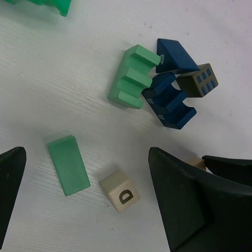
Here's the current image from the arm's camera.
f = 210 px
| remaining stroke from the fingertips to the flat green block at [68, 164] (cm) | 3.4 |
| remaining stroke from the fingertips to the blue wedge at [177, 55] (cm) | 12.6 |
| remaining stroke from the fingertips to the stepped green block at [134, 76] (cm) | 9.6 |
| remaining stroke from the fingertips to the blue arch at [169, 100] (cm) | 9.4 |
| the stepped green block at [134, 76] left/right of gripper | right |
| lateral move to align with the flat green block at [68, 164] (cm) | 2.1 left |
